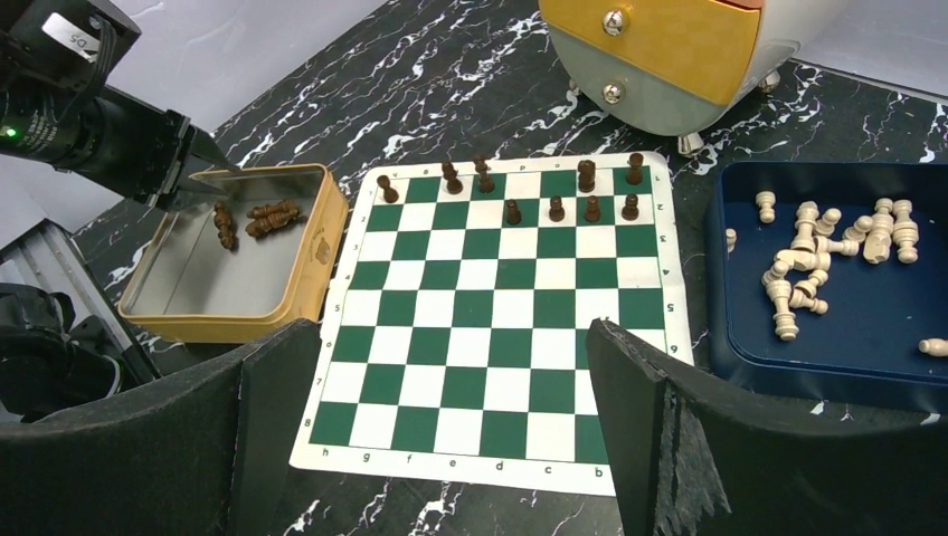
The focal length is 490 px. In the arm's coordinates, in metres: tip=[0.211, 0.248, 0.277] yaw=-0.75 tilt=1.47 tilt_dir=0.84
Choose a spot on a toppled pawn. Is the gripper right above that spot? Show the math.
Toppled pawn: pixel (558, 212)
Spot straight below the gripper: (535, 486)
Error right in the image: about 0.044 m
Error up in the image: about 0.245 m
Image right, in the arm's axes = (cos(yaw), sin(yaw)) = (cos(-0.75), sin(-0.75)) = (0.732, -0.682)
Image up, in the arm's axes = (-sin(yaw), cos(yaw)) = (0.682, 0.732)
Move = error right * image right + error up * image up = 0.044 * (0.732, -0.682) + 0.245 * (0.682, 0.732) = (0.199, 0.149) m
New position = tip + move = (0.211, 0.248) + (0.199, 0.149) = (0.410, 0.397) m
Distance to move = sqrt(0.199^2 + 0.149^2) = 0.249 m
Lined up (within 0.02 m)? 0.249 >= 0.02, so no
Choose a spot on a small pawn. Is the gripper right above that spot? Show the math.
Small pawn: pixel (765, 198)
Spot straight below the gripper: (535, 486)
Error right in the image: about 0.227 m
Error up in the image: about 0.224 m
Image right, in the arm's axes = (cos(yaw), sin(yaw)) = (cos(-0.75), sin(-0.75)) = (0.732, -0.682)
Image up, in the arm's axes = (-sin(yaw), cos(yaw)) = (0.682, 0.732)
Move = error right * image right + error up * image up = 0.227 * (0.732, -0.682) + 0.224 * (0.682, 0.732) = (0.319, 0.009) m
New position = tip + move = (0.211, 0.248) + (0.319, 0.009) = (0.530, 0.257) m
Distance to move = sqrt(0.319^2 + 0.009^2) = 0.319 m
Lined up (within 0.02 m)? 0.319 >= 0.02, so no
